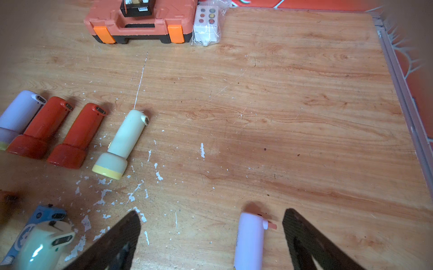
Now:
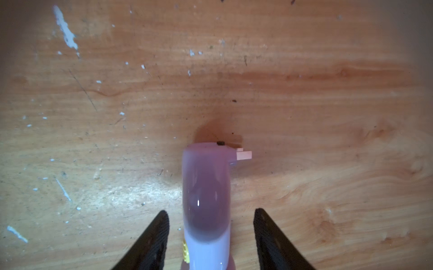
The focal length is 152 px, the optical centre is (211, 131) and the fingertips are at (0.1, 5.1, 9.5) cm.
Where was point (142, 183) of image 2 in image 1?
[213, 228]
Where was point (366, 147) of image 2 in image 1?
[361, 251]
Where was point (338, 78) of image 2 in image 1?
[330, 197]
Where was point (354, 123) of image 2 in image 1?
[347, 230]
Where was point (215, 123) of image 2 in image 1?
[256, 204]
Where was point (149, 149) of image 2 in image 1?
[221, 209]
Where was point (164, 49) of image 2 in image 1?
[237, 164]
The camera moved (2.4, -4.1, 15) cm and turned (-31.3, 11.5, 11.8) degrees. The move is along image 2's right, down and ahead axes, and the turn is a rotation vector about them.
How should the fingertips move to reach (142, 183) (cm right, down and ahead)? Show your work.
Same point in image 1: (213, 228)
Lens distortion: small
Corrected for the turn = (213, 228) rotated by (31.3, -11.5, -11.8) degrees = (193, 136)
Disparity in x = 193 − 142 = 51 px
Pixels from centre = 193 − 211 = -18 px
Depth = (focal length × move right − pixels from centre × move ahead) / disparity = (152 × 2.4 − (-18) × 15) / 51 = (364.8 − (-270)) / 51 = 634.8 / 51 = 12.4 cm
Right of the camera ≈ -5.8 cm
Down from the camera ≈ 4.0 cm
Offset = (right, down, depth) − fingertips = (-5.8, 4.0, 12.4) − (0.1, 5.1, 9.5) = (-5.9, -1.1, 2.9) cm
Between the fingers? no
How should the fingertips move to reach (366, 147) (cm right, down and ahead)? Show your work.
Same point in image 1: (361, 251)
Lens distortion: small
Corrected for the turn = (361, 251) rotated by (31.3, -11.5, -11.8) degrees = (300, 123)
Disparity in x = 300 − 366 = -66 px
Pixels from centre = 300 − 211 = 89 px
Depth = (focal length × move right − pixels from centre × move ahead) / disparity = (152 × 2.4 − 89 × 15) / (-66) = (364.8 − 1335) / (-66) = -970.2 / (-66) = 14.7 cm
Right of the camera = (x − centre x) × depth / focal length = (366 − 211) × 14.7 / 152 = 15.0 cm
Down from the camera = (y − centre y) × depth / focal length = (147 − 131) × 14.7 / 152 = 1.5 cm
Offset = (right, down, depth) − fingertips = (15.0, 1.5, 14.7) − (0.1, 5.1, 9.5) = (14.9, -3.6, 5.2) cm
Between the fingers? no
